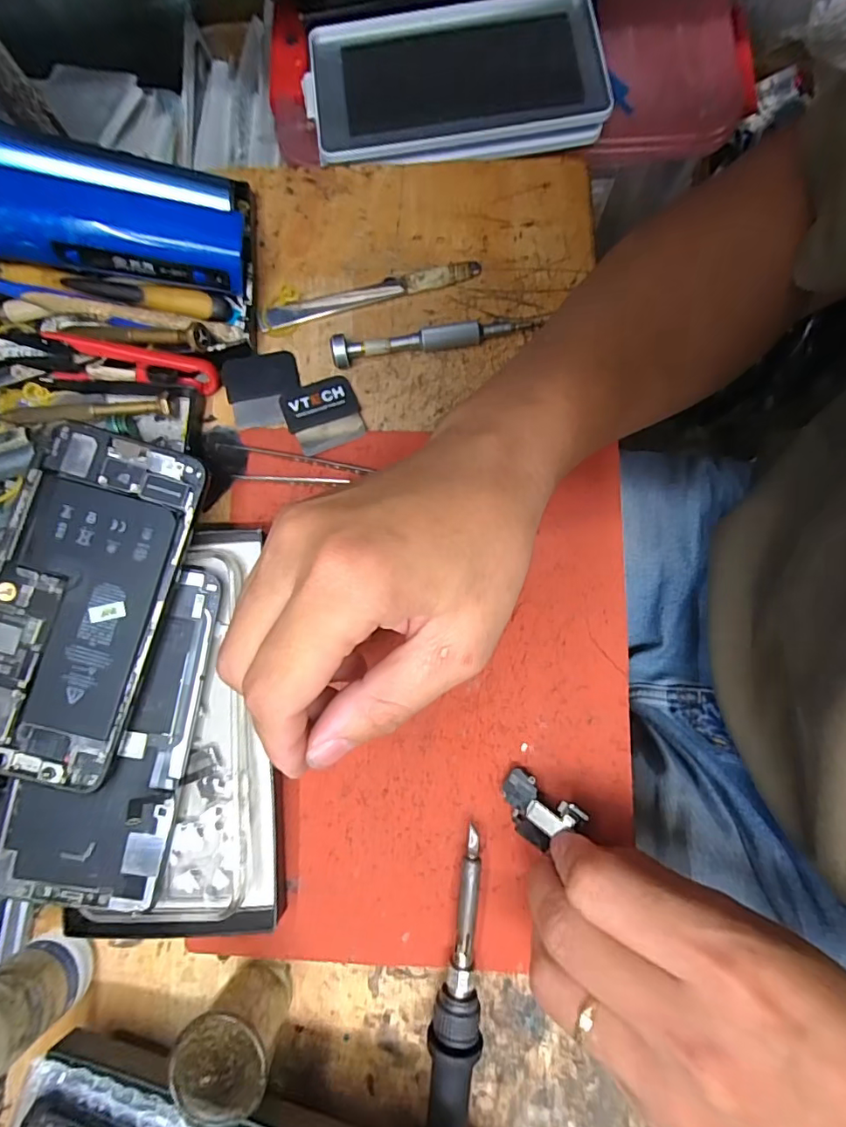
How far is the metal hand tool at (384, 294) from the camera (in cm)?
29.1
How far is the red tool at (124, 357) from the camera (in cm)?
27.1
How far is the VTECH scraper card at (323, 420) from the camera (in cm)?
28.0
